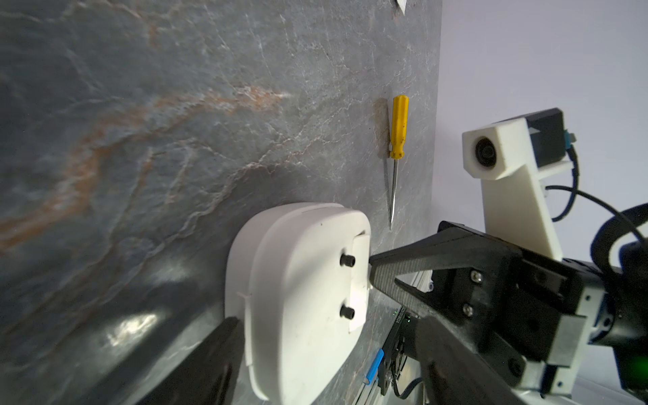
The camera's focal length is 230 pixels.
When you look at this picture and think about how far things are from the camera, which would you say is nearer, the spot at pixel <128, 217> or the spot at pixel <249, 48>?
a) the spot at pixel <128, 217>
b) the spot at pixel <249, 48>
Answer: a
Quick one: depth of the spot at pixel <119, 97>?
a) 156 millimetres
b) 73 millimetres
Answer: b
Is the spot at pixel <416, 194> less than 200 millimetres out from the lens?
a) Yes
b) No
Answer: b
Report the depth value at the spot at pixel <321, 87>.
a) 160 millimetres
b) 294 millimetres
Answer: a
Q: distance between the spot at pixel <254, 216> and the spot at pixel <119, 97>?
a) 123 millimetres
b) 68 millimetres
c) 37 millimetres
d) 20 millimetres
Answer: b
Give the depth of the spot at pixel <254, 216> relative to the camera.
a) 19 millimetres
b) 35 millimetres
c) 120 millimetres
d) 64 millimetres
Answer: c
